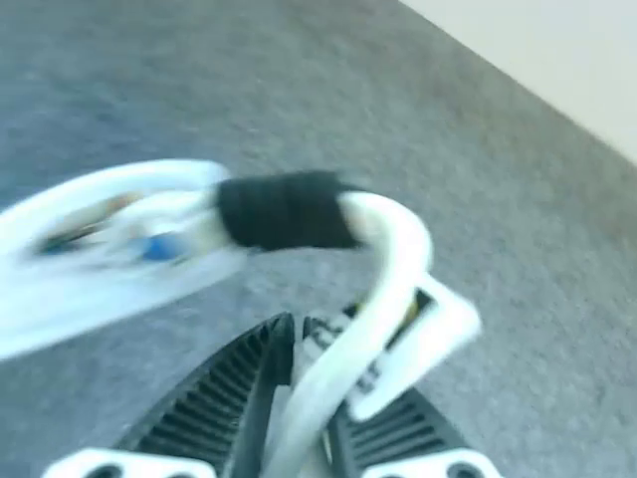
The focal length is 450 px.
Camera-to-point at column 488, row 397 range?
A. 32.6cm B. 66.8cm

A

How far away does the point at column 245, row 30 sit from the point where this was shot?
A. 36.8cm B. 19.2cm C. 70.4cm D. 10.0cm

A

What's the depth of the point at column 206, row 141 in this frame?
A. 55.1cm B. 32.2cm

B

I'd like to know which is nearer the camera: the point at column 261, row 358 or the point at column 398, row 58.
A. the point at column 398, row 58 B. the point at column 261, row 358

B

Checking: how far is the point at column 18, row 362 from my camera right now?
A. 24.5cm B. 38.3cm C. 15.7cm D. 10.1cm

A

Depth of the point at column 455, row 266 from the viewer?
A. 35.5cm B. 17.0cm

A

